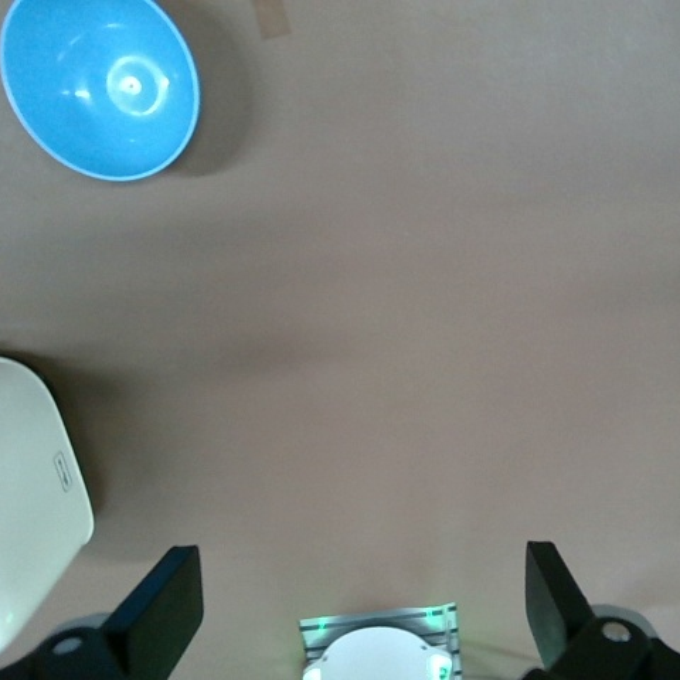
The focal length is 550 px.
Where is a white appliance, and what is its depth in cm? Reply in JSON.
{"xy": [17, 509], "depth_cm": 46.3}
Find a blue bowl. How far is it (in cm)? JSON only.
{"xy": [99, 77], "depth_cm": 42.2}
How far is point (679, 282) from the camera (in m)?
0.525
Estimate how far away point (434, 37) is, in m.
0.436
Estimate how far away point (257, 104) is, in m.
0.448
